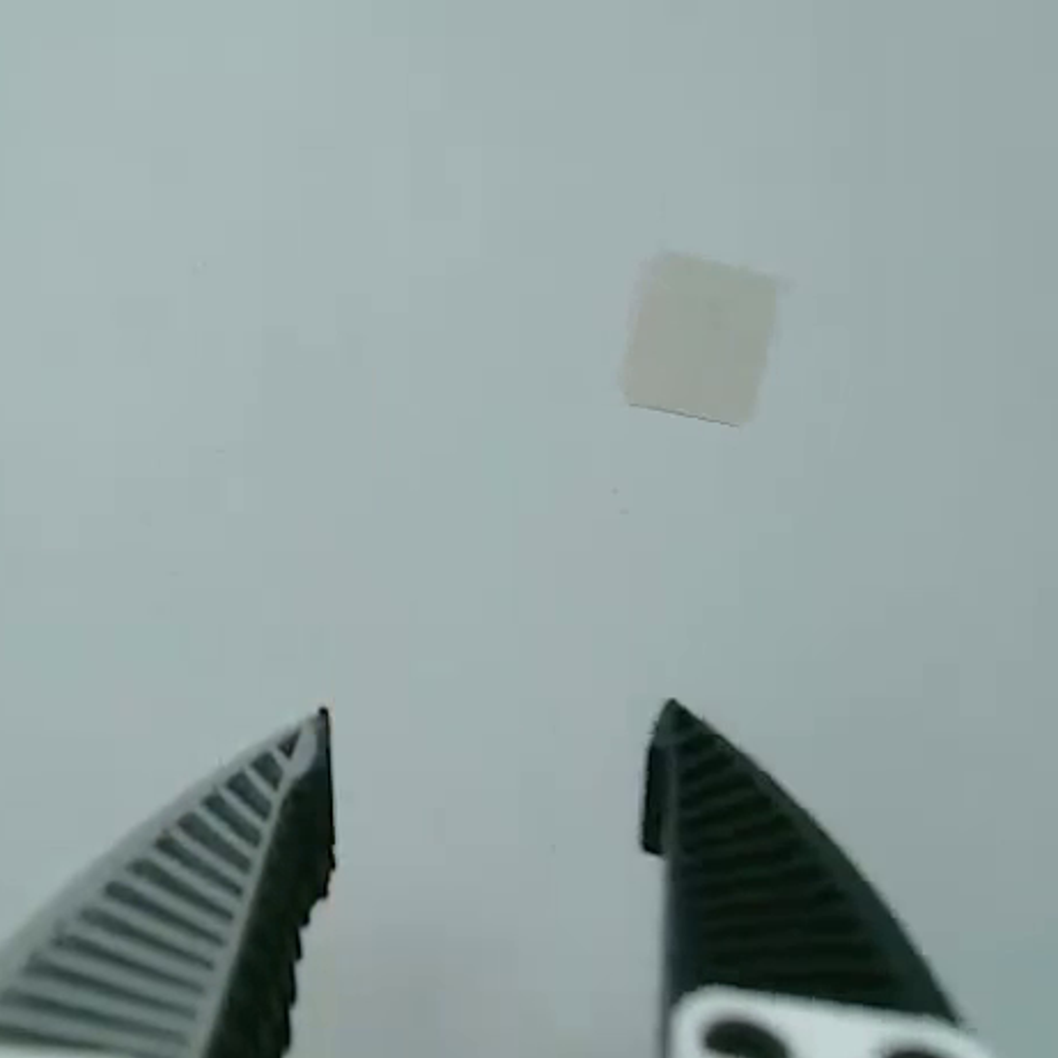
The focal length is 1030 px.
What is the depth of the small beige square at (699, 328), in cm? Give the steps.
True size ~ 5.8 cm
Edge pixels: (682, 414), (713, 263)
Apparent size = sqrt((713 - 682)**2 + (414 - 263)**2) = 154 px
Distance = focal length * true size / apparent size = 1030 * 5.8 / 154 = 38.8 cm
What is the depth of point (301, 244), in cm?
36.9
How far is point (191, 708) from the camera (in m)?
0.40
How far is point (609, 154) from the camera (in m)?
0.38
